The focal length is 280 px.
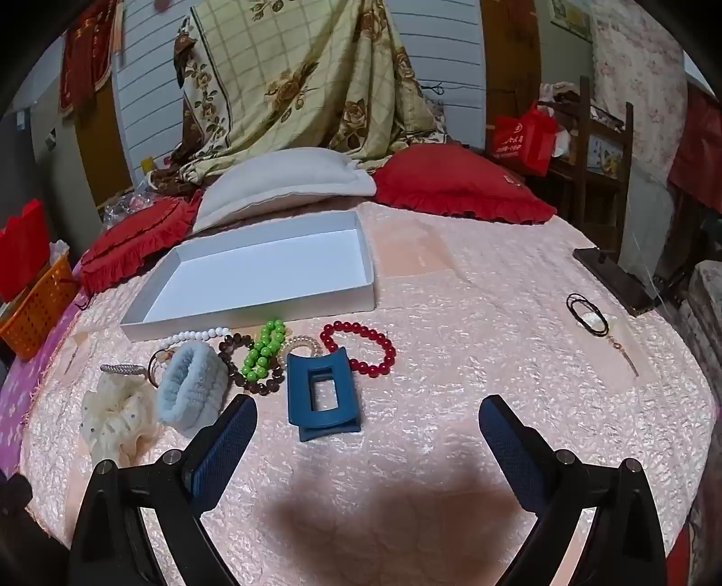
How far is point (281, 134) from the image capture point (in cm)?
79.7

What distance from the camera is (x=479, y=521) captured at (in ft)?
0.433

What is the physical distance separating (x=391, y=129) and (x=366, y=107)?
0.456 ft

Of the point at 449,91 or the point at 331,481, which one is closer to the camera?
the point at 331,481

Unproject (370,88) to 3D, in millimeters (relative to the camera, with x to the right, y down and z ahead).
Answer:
(26, -868, 775)

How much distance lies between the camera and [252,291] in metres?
0.329

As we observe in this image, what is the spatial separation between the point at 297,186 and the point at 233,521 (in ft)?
1.692

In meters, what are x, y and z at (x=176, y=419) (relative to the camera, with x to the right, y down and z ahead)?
(-0.141, 0.075, 0.166)

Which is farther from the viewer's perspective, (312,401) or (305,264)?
(305,264)

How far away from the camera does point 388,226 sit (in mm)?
417

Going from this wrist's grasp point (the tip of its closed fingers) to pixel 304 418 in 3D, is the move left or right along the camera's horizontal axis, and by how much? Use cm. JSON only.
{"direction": "left", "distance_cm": 4.1}

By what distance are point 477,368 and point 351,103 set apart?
1.015 meters

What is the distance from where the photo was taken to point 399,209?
46.7cm

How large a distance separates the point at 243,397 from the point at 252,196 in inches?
19.22

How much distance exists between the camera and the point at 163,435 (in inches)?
7.41

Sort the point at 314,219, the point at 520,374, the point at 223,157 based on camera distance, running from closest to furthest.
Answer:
the point at 520,374 < the point at 314,219 < the point at 223,157

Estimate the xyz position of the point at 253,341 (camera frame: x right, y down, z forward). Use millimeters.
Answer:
(-108, 21, 260)

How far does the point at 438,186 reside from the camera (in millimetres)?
469

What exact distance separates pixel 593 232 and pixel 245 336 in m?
1.335

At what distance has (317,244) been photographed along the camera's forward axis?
1.317 ft

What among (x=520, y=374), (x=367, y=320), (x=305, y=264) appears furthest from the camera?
(x=305, y=264)

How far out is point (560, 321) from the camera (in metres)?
0.252

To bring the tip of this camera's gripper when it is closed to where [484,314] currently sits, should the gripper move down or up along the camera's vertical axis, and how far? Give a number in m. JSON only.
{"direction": "up", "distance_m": 0.042}

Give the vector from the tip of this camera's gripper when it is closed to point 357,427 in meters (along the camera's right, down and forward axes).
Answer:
(-0.006, 0.041, 0.061)

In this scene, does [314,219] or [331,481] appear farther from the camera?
[314,219]

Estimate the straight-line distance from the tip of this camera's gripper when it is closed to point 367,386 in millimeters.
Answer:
94

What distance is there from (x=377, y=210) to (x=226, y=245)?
0.268 metres
